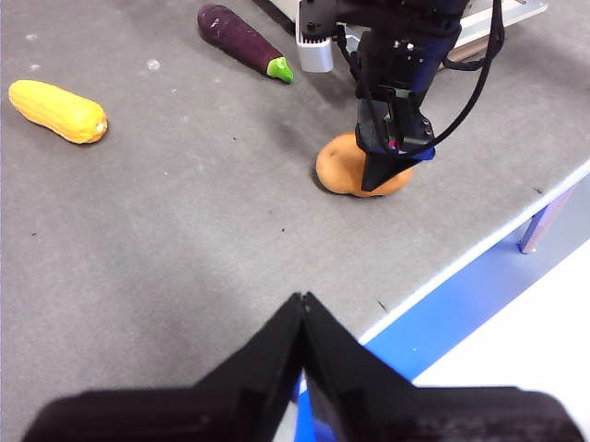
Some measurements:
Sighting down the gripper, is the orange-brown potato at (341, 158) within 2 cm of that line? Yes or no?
No
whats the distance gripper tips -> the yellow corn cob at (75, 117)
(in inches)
16.3 in
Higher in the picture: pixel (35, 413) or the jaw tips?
The jaw tips
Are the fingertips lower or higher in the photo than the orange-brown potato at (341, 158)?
Lower
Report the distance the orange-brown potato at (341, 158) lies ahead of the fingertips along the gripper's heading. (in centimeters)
29.2 cm
